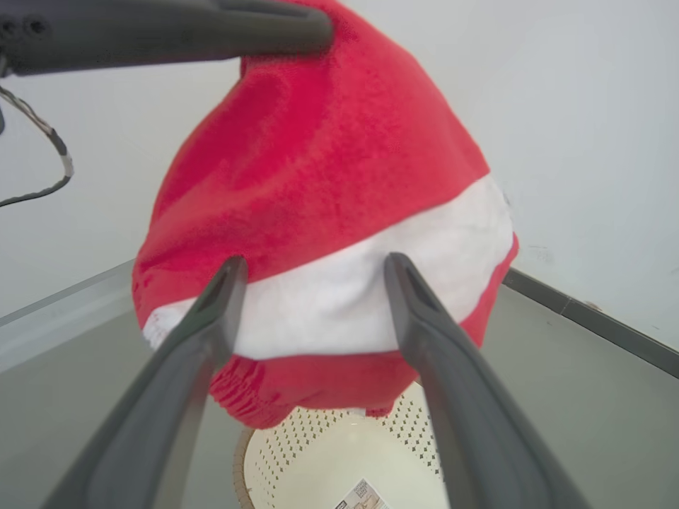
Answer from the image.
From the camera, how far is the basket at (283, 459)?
Close to 38.6cm.
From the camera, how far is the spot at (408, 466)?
Close to 47.7cm.
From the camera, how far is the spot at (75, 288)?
Close to 58.8cm.
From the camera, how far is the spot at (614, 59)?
Close to 48.2cm.
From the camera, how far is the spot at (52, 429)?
Close to 45.7cm.
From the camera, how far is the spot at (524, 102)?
Close to 58.3cm.
